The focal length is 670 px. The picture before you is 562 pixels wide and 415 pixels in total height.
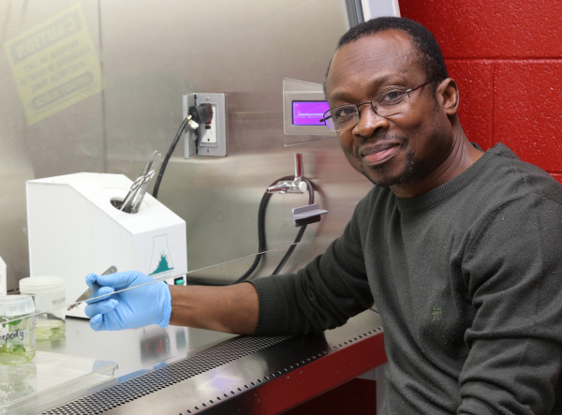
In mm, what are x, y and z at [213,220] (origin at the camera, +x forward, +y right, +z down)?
(1559, -159, 31)

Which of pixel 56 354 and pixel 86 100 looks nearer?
pixel 56 354

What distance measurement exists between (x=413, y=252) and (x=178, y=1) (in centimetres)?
83

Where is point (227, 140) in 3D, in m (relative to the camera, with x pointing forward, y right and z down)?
(1.67, -0.13, -0.17)

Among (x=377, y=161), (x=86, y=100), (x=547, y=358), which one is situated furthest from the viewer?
(x=86, y=100)

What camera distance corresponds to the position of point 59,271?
1220mm

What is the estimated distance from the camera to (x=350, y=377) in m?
1.43

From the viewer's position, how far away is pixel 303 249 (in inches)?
66.1

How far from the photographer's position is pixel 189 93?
62.5 inches

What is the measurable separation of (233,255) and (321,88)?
0.54 m

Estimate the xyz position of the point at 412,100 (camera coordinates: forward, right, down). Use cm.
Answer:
(110, 22, -18)

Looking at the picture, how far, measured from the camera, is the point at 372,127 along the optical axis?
1.11 metres

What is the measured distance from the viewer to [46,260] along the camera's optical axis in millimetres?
1241

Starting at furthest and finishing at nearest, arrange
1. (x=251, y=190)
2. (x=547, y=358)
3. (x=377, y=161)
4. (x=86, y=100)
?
(x=251, y=190), (x=86, y=100), (x=377, y=161), (x=547, y=358)

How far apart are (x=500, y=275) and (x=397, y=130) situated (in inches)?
11.7

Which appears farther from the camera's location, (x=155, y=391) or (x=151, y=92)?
(x=151, y=92)

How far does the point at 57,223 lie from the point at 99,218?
9 centimetres

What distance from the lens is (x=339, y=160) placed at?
1.85 metres

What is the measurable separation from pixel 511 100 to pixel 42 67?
1.28m

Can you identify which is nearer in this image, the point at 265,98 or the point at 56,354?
the point at 56,354

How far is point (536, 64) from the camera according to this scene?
1.86m

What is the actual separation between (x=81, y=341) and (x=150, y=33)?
701 mm

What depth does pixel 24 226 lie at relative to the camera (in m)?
1.27
